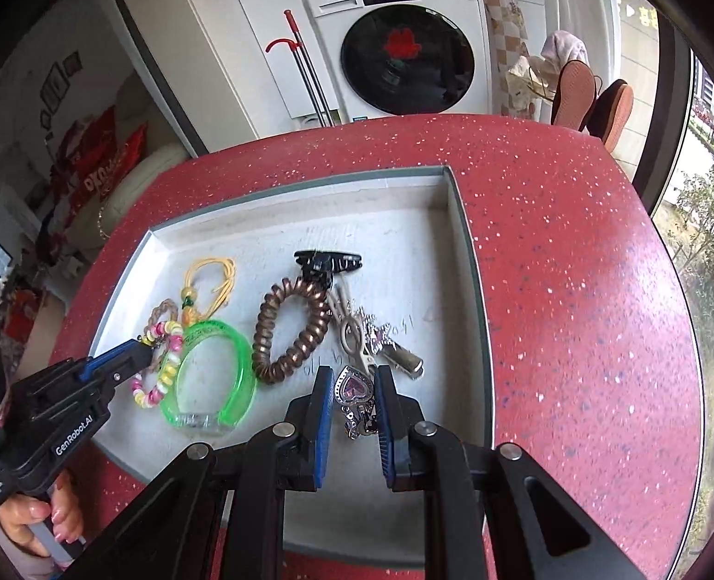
Operator: From where this photo was taken, how far away is point x=157, y=222?
Robot: 324 millimeters
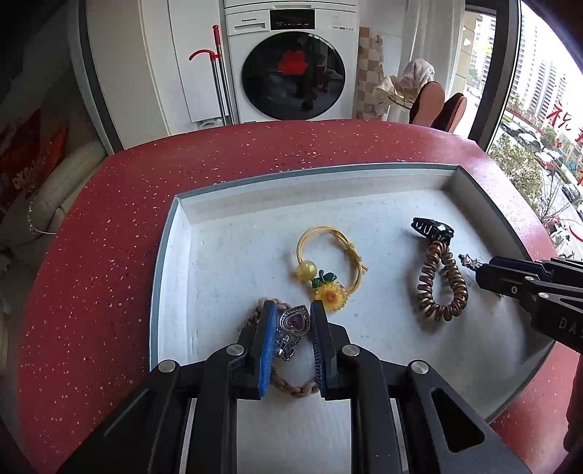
Operator: From where this photo was taken, how far away is point x=293, y=143?
Robot: 271 millimeters
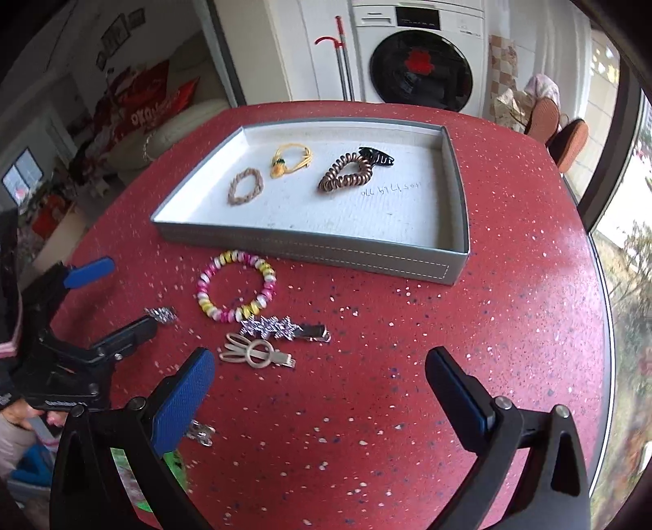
Operator: From where this photo was taken, how far away is point x=177, y=341?
Robot: 176 millimeters
